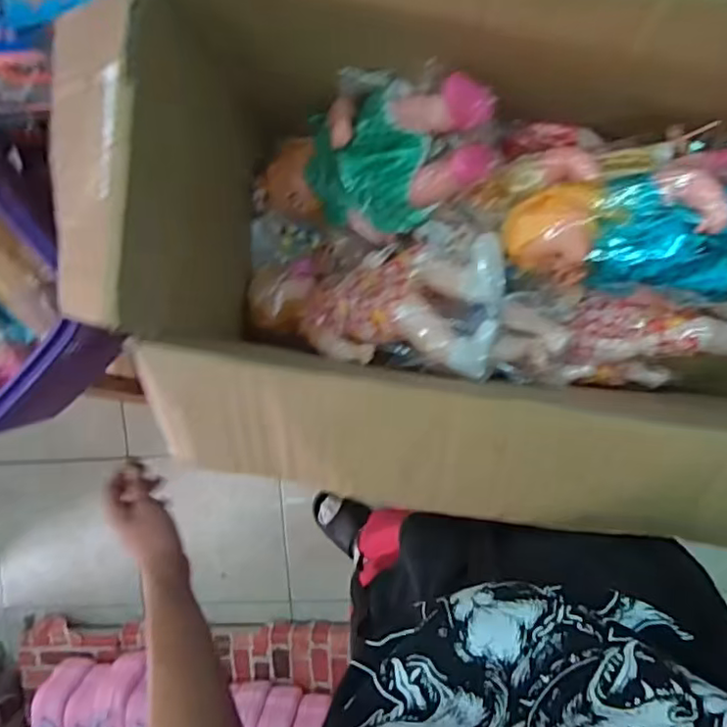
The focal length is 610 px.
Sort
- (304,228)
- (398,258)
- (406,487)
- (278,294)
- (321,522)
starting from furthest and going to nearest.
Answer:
1. (321,522)
2. (304,228)
3. (278,294)
4. (398,258)
5. (406,487)

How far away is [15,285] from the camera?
0.746m

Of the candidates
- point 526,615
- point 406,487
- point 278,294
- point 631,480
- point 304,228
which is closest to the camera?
point 526,615

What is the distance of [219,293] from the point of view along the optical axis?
0.701 m

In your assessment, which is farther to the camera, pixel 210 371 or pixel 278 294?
pixel 278 294

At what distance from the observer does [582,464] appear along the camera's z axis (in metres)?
0.482

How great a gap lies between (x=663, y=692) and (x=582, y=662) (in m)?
0.048

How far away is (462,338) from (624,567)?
261 mm

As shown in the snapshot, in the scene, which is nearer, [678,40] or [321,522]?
[678,40]

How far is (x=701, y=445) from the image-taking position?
45.5 centimetres

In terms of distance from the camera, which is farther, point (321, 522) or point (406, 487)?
point (321, 522)

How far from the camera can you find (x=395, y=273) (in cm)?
65.3

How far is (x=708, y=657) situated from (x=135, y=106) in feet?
1.982

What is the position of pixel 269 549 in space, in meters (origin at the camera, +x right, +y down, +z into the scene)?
(-0.230, 0.477, 1.506)

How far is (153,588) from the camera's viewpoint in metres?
0.594

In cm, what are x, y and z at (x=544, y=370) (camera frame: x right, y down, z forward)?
(19.4, 1.3, 64.4)

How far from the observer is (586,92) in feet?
1.911

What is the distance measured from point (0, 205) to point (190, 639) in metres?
0.487

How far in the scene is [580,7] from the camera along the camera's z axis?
0.485 meters

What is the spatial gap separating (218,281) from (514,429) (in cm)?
37.6

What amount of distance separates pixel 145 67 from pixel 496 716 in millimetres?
520

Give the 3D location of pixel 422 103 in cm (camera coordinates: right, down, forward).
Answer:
(5.7, -22.9, 58.9)

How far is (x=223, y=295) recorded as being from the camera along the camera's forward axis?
0.714m
